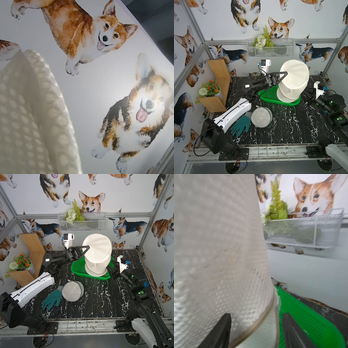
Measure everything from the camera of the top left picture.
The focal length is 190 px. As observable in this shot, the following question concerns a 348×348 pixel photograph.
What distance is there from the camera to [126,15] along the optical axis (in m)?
0.723

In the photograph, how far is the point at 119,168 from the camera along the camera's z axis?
2.365 feet

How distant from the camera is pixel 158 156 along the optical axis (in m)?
0.752

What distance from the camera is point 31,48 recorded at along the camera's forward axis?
64.5cm

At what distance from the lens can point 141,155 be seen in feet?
2.424

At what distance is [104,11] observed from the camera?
0.703 meters

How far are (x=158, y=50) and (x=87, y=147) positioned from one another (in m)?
0.442

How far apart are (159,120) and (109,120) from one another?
200 millimetres

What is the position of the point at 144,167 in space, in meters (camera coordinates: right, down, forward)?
(0.218, 0.285, 0.742)

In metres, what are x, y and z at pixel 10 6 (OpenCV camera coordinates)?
(-0.251, -0.248, 0.624)

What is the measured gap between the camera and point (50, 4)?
2.153 ft

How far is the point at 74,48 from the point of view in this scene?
0.679 m

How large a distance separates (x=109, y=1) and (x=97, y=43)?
154mm

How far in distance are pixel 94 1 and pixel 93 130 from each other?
437 mm

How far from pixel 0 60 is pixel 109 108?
0.404m

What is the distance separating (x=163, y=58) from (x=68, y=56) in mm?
378

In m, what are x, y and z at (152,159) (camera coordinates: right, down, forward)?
(0.249, 0.260, 0.747)

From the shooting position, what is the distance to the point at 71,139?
88 mm
